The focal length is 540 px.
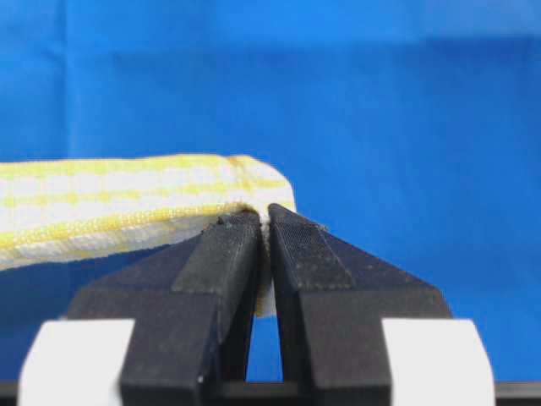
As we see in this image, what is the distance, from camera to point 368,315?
3.44 inches

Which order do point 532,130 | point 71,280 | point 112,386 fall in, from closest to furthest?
point 112,386, point 71,280, point 532,130

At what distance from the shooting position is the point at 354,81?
0.285m

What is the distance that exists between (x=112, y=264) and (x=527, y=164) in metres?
0.215

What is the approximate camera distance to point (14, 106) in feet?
0.829

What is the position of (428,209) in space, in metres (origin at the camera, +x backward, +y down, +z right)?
(-0.265, 0.005, 0.082)

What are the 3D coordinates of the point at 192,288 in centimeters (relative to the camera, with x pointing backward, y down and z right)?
(-9.4, 1.6, -1.2)

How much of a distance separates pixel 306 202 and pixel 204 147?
5.6cm

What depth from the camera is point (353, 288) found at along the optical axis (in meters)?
0.094

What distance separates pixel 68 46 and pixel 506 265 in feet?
0.791

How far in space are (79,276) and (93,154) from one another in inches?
2.26

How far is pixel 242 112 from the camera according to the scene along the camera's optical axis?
26.9cm

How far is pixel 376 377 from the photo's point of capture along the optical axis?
7.2cm

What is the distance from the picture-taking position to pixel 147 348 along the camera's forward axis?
0.249 ft

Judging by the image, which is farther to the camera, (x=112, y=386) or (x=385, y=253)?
(x=385, y=253)

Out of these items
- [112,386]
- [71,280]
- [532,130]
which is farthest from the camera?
[532,130]

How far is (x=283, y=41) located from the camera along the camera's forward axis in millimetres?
287

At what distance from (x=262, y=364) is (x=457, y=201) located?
0.126 metres

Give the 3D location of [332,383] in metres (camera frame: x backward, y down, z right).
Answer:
(-0.073, 0.025, 0.010)

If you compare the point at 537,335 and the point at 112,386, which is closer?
the point at 112,386

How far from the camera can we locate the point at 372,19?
300mm

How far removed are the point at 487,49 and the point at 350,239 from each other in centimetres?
14.2
